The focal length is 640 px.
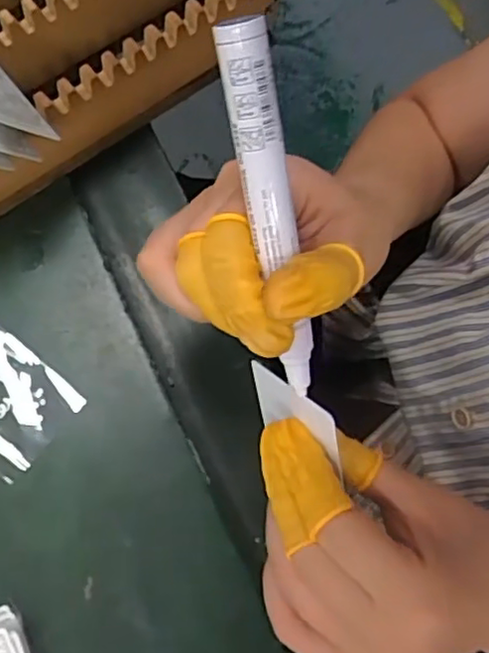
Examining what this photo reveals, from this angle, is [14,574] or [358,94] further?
[358,94]

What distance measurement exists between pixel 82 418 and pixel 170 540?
77mm

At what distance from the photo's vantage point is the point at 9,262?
34.8 centimetres

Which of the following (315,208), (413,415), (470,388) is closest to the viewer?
(315,208)

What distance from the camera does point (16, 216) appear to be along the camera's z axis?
352 mm

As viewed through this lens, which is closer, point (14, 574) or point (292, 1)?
point (14, 574)

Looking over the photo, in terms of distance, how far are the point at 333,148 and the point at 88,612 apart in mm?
1026

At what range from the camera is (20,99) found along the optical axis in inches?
12.28

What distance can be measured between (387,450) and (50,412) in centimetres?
25.1

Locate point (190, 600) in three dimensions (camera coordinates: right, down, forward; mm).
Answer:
(-27, 134, 319)

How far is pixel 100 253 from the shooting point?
35.5cm

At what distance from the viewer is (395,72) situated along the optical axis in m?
1.24

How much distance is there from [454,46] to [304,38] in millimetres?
312

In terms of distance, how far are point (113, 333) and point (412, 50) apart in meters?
1.13

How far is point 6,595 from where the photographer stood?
1.011 feet

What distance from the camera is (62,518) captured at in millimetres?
318

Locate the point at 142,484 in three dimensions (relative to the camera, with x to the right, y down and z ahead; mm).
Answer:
(-54, 82, 332)

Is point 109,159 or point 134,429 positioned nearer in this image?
point 134,429

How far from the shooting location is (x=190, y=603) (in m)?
0.32

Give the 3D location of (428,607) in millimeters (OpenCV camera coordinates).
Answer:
(61, 93, 223)

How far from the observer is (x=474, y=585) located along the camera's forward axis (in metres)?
0.23

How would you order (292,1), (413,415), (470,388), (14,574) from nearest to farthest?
(14,574) → (470,388) → (413,415) → (292,1)

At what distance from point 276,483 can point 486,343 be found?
0.14 meters
